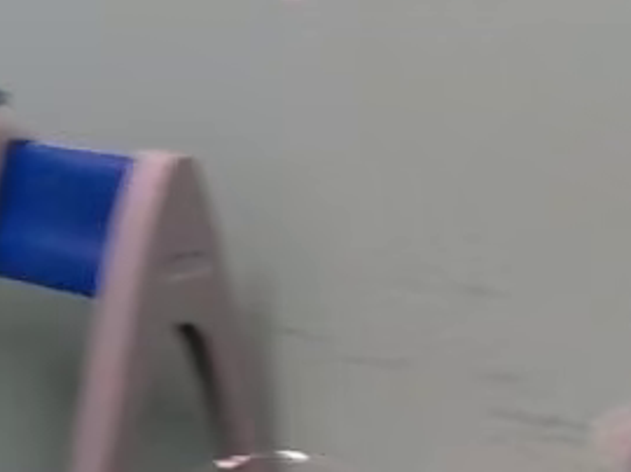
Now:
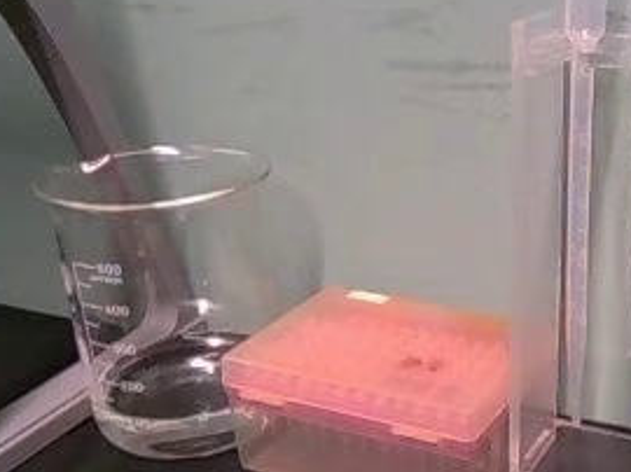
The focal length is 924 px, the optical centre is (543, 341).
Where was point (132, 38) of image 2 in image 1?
[278, 355]
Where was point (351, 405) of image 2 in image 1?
out of view
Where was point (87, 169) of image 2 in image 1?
[225, 466]
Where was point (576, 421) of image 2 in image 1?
out of view
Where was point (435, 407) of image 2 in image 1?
out of view
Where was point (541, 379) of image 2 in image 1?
out of view
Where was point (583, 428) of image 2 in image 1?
out of view
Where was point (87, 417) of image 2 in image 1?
out of view
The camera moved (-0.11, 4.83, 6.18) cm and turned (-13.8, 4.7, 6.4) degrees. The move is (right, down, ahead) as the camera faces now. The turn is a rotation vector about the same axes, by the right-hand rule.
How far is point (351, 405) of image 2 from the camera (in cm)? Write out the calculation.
Match in image 1: out of view, so can't triangulate
Depth by eye ≈ 35.7 cm
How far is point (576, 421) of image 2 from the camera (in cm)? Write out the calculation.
Match in image 1: out of view, so can't triangulate
Depth by eye ≈ 42.5 cm
